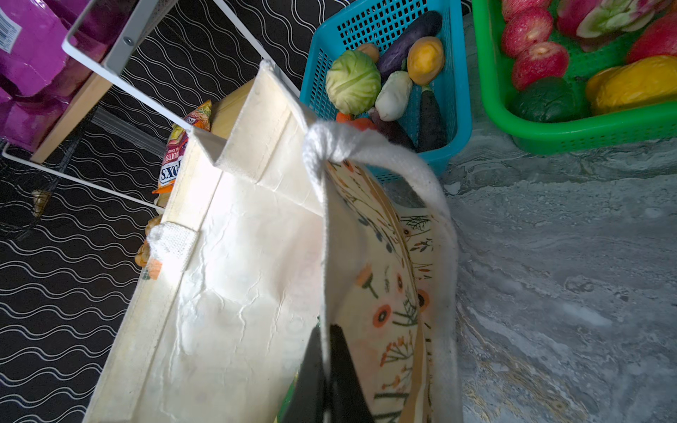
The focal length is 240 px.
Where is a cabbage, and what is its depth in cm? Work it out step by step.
Pixel: (353, 75)
Opposite edges: (330, 99), (375, 66)
Apparent size = sqrt((375 - 330)**2 + (99 - 66)**2) = 56 px
Physical size ~ 9.0 cm
Depth = focal length * physical size / apparent size = 240 * 9.0 / 56 = 38.6 cm
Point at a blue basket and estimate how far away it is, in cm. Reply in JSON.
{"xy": [372, 21], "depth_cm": 45.7}
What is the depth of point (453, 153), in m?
0.247
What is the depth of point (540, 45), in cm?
28.3
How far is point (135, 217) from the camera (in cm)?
74.0
